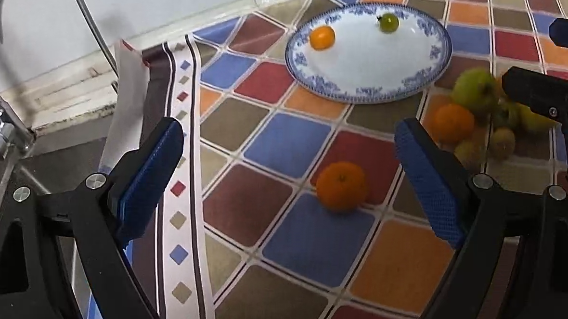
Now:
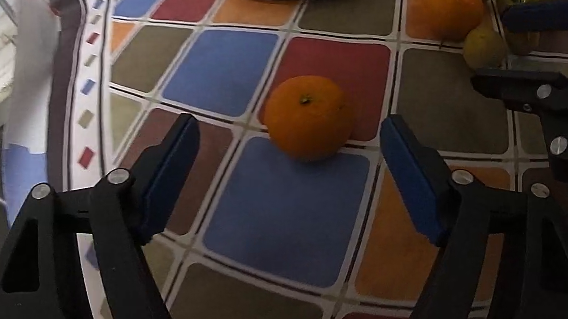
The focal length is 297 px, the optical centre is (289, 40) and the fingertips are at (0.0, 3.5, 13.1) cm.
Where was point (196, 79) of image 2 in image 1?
[269, 148]
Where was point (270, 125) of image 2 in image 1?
[317, 187]
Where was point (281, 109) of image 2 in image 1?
[326, 180]
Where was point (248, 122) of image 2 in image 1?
[303, 184]
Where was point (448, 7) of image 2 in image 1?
[447, 125]
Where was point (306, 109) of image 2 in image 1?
[341, 183]
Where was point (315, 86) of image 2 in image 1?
[349, 170]
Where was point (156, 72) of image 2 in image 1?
[239, 138]
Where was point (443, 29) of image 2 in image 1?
[443, 137]
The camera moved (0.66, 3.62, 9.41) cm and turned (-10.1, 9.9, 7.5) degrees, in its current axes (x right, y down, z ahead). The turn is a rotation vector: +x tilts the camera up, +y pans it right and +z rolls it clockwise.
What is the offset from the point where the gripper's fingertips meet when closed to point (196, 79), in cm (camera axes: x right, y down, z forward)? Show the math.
In image 1: (269, 148)
Lens distortion: too large to triangulate
Depth ≈ 19.8 cm
Right of the camera ≈ -6.4 cm
Down from the camera ≈ 2.7 cm
Offset = (right, down, depth) − fingertips = (-6.4, 2.7, 19.8) − (0.0, 3.5, 13.1) = (-6.4, -0.8, 6.7) cm
Between the fingers? no
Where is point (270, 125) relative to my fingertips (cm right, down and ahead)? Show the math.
In image 1: (317, 187)
Lens distortion: too large to triangulate
Depth ≈ 13.4 cm
Right of the camera ≈ -0.9 cm
Down from the camera ≈ 4.0 cm
Offset = (right, down, depth) − fingertips = (-0.9, 4.0, 13.4) − (0.0, 3.5, 13.1) = (-0.9, 0.5, 0.3) cm
Between the fingers? yes
